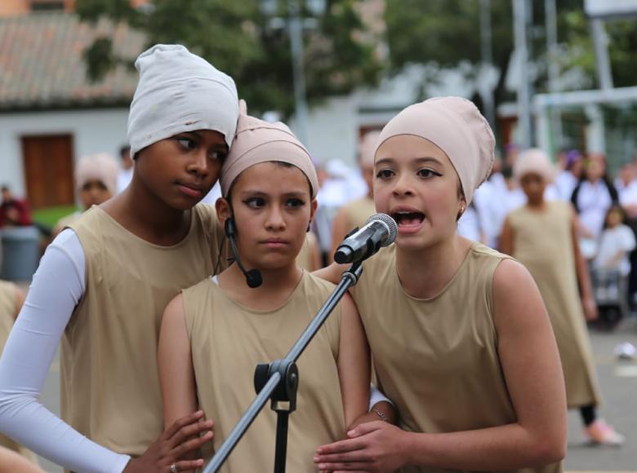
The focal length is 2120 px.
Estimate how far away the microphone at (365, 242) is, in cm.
514.8
